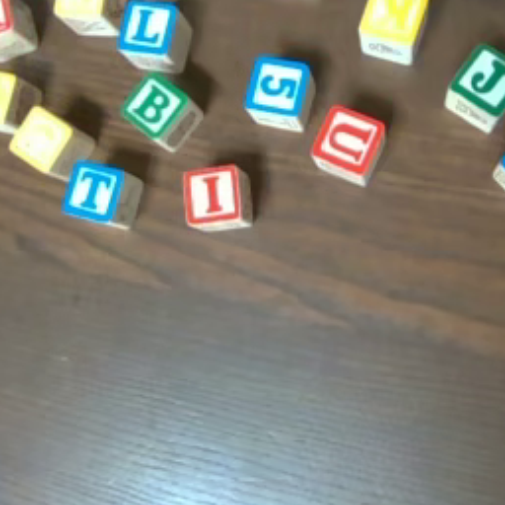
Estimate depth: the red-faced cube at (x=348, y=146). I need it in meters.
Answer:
0.330 m
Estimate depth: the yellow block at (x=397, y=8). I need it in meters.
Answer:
0.335 m
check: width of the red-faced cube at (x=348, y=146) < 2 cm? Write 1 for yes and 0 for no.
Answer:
0
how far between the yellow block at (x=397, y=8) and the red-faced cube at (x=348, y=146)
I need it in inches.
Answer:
3.1 in
